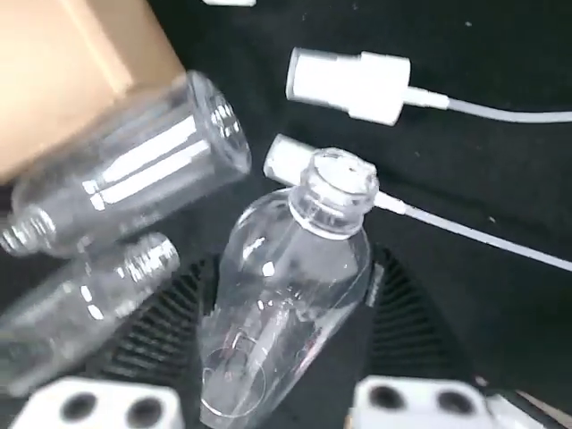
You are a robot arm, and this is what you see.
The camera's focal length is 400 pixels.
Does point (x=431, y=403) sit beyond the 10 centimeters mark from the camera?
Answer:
no
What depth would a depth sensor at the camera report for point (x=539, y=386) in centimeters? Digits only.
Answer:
19.1
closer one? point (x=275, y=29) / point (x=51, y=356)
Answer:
point (x=275, y=29)
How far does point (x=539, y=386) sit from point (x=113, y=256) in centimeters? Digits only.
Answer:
20.4
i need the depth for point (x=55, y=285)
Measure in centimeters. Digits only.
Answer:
17.8
